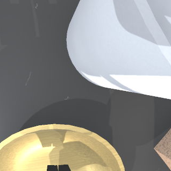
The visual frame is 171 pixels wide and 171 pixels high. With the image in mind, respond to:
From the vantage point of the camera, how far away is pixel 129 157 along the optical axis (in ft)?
0.50

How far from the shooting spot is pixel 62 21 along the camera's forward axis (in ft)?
0.44

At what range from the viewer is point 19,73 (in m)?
0.13

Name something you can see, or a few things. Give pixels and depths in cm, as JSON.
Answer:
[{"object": "bowl", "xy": [42, 150], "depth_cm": 13.2}]

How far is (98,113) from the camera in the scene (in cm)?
14.4

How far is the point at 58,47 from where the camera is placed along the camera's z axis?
0.14 meters

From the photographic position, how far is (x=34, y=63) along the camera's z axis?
13.2 cm

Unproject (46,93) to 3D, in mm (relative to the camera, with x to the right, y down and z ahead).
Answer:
(-29, 6, 135)

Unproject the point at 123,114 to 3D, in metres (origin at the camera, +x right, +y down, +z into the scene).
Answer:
(0.031, 0.023, 0.148)

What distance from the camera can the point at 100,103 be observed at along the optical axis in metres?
0.14

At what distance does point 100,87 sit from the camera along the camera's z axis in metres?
0.14
